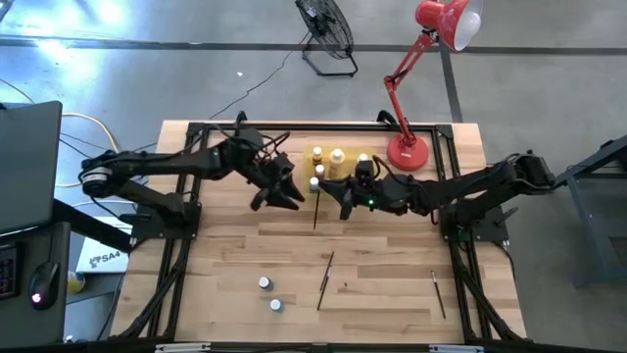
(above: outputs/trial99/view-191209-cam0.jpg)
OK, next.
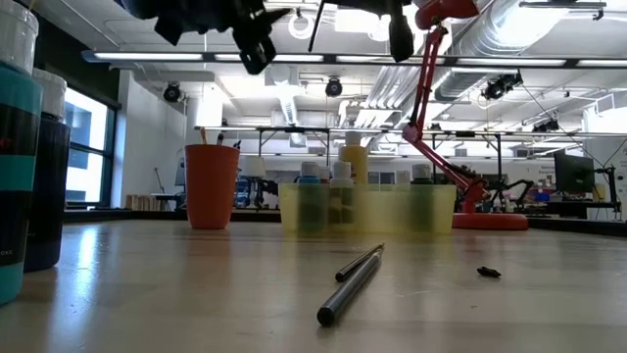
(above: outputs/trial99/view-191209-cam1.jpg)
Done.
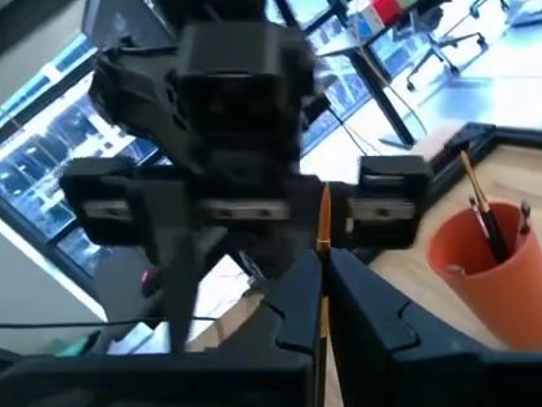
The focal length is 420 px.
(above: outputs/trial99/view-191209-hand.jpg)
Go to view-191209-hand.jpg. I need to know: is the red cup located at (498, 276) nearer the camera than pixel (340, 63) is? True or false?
True.
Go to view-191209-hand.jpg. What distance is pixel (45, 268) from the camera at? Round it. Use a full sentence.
From where the picture was taken, pixel (45, 268) is about 3.3 m away.
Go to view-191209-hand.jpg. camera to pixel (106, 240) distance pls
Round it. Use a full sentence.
The camera is separated from pixel (106, 240) by 0.2 m.
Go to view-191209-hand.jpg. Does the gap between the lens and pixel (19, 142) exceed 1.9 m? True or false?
True.
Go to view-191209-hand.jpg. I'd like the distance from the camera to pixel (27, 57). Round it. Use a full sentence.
In camera coordinates, pixel (27, 57) has a depth of 3.1 m.
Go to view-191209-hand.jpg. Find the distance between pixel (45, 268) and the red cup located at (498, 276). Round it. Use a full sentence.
Going straight from pixel (45, 268) to the red cup located at (498, 276) covers 3.6 m.
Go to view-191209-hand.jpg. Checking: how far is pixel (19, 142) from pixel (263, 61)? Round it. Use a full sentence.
Pixel (19, 142) and pixel (263, 61) sit about 3.7 m from each other.
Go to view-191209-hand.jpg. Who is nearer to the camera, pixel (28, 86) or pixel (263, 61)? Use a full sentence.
Measured from the camera, the closer of pixel (28, 86) and pixel (263, 61) is pixel (263, 61).
